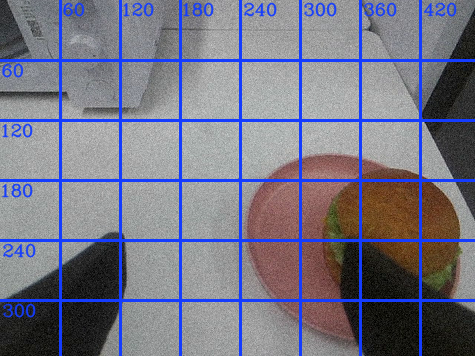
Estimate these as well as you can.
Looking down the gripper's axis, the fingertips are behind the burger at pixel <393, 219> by 16.1 centimetres.
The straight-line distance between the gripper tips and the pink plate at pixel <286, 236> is 28.0 centimetres.
